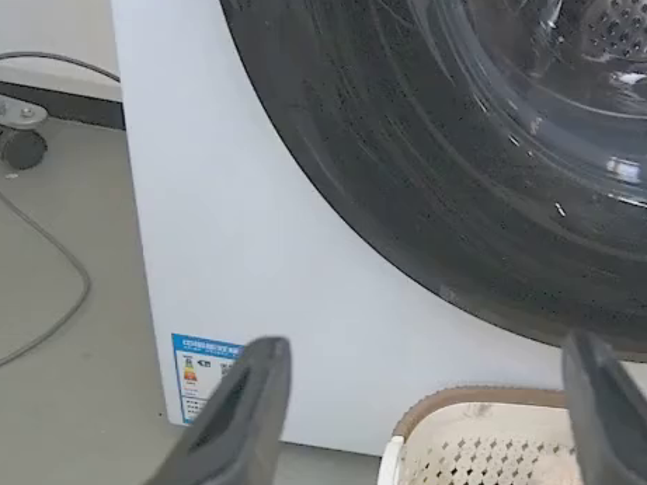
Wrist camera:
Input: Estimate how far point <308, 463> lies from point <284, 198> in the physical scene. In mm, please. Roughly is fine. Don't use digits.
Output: two hundred ninety-one millimetres
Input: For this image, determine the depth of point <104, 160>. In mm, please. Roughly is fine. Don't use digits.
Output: one thousand fifty millimetres
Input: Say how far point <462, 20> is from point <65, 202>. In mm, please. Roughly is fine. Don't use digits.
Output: seven hundred five millimetres
